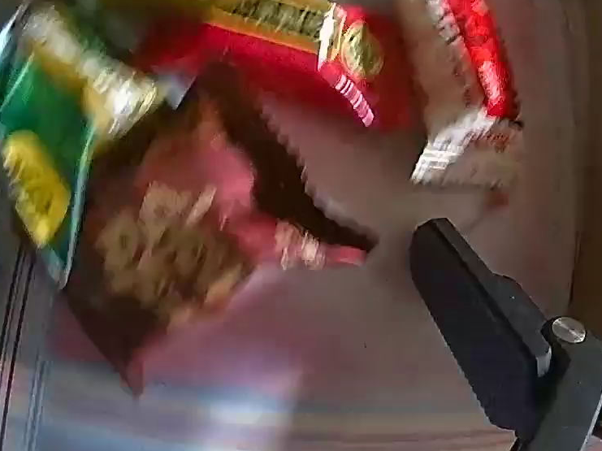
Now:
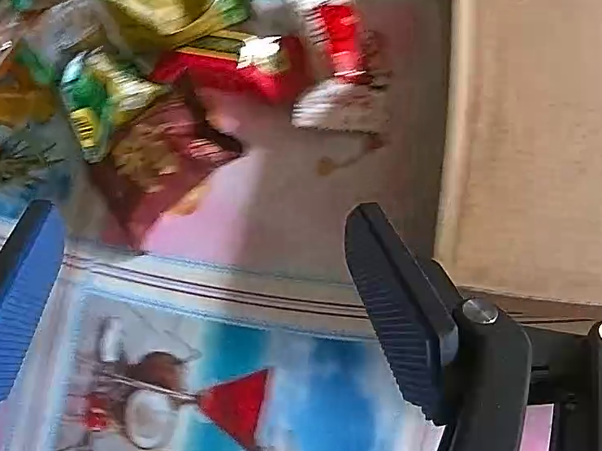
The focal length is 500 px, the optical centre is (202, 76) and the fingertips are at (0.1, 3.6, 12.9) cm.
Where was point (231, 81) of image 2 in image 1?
[292, 87]
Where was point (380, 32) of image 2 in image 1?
[506, 32]
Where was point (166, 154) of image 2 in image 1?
[211, 255]
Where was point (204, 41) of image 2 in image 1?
[258, 8]
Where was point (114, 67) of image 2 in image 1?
[80, 47]
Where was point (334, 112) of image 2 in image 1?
[463, 158]
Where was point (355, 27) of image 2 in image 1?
[489, 20]
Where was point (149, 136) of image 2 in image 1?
[180, 218]
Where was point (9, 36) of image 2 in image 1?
out of view
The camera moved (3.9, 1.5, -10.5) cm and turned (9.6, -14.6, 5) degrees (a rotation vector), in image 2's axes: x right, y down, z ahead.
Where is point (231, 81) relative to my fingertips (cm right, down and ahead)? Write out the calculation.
Match in image 1: (292, 87)
Lens distortion: small
Corrected for the turn = (292, 87) rotated by (-9.6, 14.6, -5) degrees = (441, 162)
Parallax in x = 441 - 231 = 210 px
Pixels from centre = 441 - 202 = 239 px
Depth = (focal length × move right - pixels from centre × move ahead) / parallax = (500 × 3.9 - 239 × (-10.5)) / 210 = (1950 - (-2509.5)) / 210 = 4459.5 / 210 = 21.2 cm
Right of the camera = (x - centre x) × depth / focal length = (231 - 202) × 21.2 / 500 = 1.2 cm
Down from the camera = (y - centre y) × depth / focal length = (81 - 76) × 21.2 / 500 = 0.2 cm
From the fingertips = (right, down, depth) - fingertips = (1.2, 0.2, 21.2) - (0.1, 3.6, 12.9) = (1.1, -3.4, 8.3) cm
Is that point where the fingertips would close? no
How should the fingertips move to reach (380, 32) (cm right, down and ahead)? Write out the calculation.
Match in image 1: (506, 32)
Lens distortion: large, but it has little effect on this depth
Corrected for the turn = (506, 32) rotated by (-9.6, 14.6, -5) degrees = (712, 77)
Parallax in x = 712 - 380 = 332 px
Pixels from centre = 712 - 202 = 510 px
Depth = (focal length × move right - pixels from centre × move ahead) / parallax = (500 × 3.9 - 510 × (-10.5)) / 332 = (1950 - (-5355)) / 332 = 7305 / 332 = 22.0 cm
Right of the camera ≈ 8.3 cm
Down from the camera ≈ -2.0 cm
From the fingertips = (right, down, depth) - fingertips = (8.3, -2.0, 22.0) - (0.1, 3.6, 12.9) = (8.2, -5.6, 9.1) cm
Is that point where the fingertips would close? no
